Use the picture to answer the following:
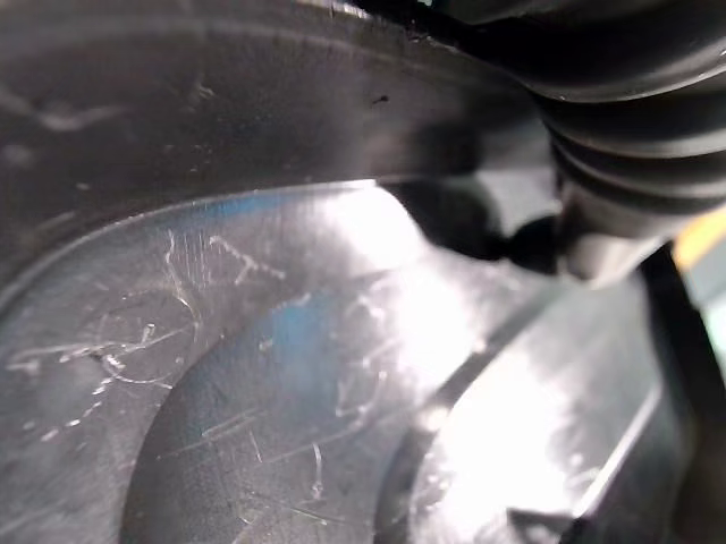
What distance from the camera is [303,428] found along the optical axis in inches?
3.30

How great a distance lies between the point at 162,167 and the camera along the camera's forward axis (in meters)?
0.074

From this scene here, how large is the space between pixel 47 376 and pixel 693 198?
0.130 metres

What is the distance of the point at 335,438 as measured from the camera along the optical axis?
0.087 metres

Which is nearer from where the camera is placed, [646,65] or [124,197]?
[646,65]

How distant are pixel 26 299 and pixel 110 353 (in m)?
0.019

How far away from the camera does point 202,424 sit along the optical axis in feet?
0.257

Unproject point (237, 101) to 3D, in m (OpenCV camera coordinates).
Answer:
(-0.026, -0.035, 0.066)

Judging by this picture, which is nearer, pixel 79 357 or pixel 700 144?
pixel 700 144

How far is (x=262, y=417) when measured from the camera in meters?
0.081

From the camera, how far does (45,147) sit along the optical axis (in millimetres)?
60

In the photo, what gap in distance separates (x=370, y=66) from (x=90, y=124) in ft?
0.169

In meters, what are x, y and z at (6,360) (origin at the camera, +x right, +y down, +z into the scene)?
(-0.072, 0.015, 0.066)

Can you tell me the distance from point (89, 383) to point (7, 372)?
1.4cm

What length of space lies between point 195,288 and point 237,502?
0.050m

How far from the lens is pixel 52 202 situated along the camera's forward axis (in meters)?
0.067

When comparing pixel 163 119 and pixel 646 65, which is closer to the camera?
pixel 646 65

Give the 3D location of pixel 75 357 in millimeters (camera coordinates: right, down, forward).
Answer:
(-64, 16, 74)

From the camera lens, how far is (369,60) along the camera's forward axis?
63 millimetres

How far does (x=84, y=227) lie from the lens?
2.93 inches
